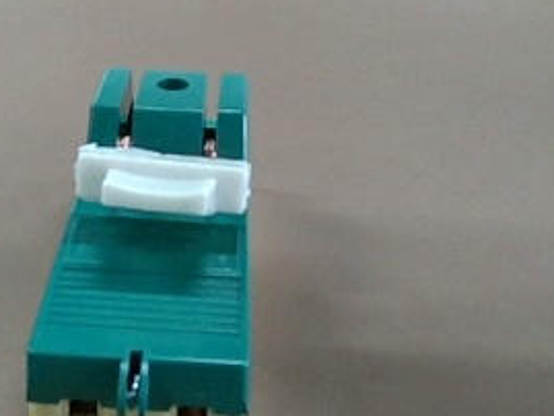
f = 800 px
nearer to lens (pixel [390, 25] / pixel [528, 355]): pixel [528, 355]
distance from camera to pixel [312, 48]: 38.9 centimetres
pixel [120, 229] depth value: 18.5 centimetres
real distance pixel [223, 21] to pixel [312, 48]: 5.6 centimetres
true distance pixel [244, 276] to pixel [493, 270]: 9.2 centimetres
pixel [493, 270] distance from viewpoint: 23.5 centimetres
